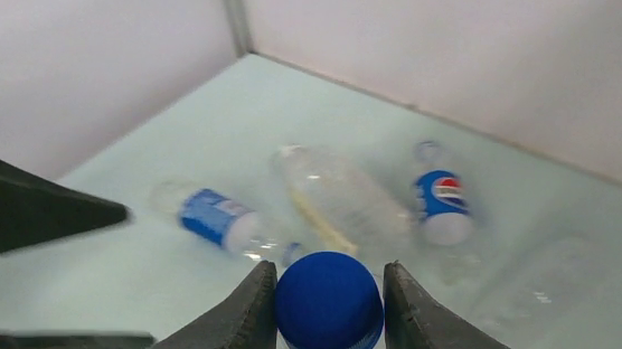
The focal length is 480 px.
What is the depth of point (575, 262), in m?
0.544
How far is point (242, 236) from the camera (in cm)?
56.6
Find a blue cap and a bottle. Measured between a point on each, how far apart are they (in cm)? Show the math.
Blue cap: at (330, 314), depth: about 12.4 cm
Bottle: at (211, 215), depth: about 57.8 cm
Difference in the image plane: about 14.7 cm
Depth difference = 57.8 - 12.4 = 45.4 cm
Total distance = sqrt(difference in the image plane^2 + depth difference^2) = sqrt(14.7^2 + 45.4^2) = 47.7 cm
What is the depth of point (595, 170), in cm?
65.5
